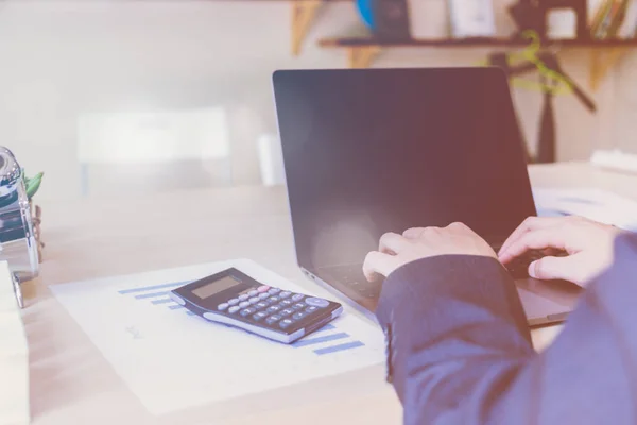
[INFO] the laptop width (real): 35 centimeters
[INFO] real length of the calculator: 14 centimeters
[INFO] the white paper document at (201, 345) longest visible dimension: 26 centimeters
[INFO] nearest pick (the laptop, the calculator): the calculator
